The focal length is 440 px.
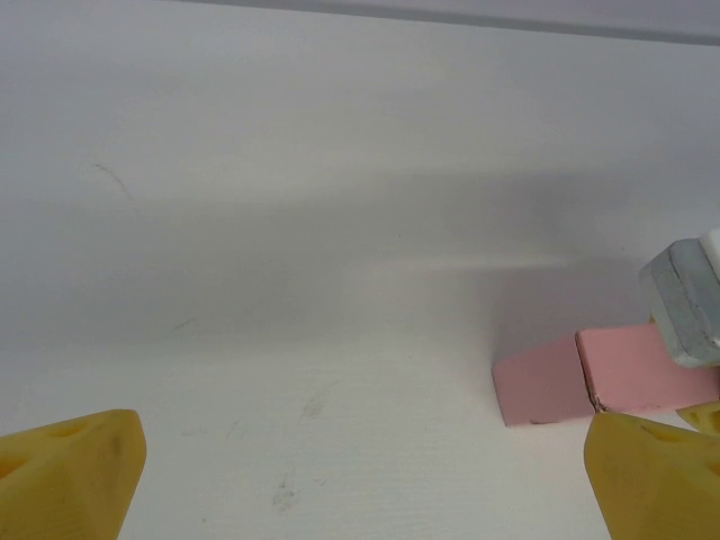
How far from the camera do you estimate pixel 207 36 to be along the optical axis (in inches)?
15.72

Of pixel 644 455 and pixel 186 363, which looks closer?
pixel 644 455

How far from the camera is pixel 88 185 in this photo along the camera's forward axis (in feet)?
1.050

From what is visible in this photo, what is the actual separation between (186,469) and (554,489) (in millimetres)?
226

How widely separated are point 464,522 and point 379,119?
0.312 metres

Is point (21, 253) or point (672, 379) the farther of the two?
point (21, 253)

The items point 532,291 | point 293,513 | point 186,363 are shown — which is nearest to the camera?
point 293,513

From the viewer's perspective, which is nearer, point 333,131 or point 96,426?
point 96,426

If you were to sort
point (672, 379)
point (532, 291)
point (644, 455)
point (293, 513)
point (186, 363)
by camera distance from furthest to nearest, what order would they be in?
1. point (532, 291)
2. point (186, 363)
3. point (293, 513)
4. point (672, 379)
5. point (644, 455)

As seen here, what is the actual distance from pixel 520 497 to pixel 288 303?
0.634ft

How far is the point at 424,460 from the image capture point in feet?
0.899

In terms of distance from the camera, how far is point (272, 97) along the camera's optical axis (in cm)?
38.0

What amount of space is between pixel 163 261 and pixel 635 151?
16.84 inches

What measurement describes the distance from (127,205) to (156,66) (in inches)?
5.53

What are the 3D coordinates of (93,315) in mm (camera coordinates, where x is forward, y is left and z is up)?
(282, 169, -29)

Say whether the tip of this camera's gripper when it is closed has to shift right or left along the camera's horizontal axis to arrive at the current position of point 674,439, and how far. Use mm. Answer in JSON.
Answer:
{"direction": "right", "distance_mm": 53}

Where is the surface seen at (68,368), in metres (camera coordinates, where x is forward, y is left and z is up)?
(0.267, 0.176, -0.060)

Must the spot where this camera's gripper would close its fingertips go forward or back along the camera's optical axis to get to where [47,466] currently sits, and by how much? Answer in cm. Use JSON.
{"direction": "back", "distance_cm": 2.5}

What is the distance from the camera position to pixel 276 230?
0.326 m

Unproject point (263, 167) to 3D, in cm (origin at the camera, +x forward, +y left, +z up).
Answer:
(34.8, 7.3, 8.1)

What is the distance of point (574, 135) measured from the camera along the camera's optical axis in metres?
0.413

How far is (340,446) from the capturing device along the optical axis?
0.270 meters

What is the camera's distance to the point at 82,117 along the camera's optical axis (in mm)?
344

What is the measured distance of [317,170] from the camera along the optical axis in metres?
0.354

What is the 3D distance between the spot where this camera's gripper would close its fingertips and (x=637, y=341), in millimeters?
178

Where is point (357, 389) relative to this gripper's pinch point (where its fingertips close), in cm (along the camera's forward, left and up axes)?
(19.3, 0.1, -4.3)

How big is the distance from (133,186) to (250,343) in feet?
0.494
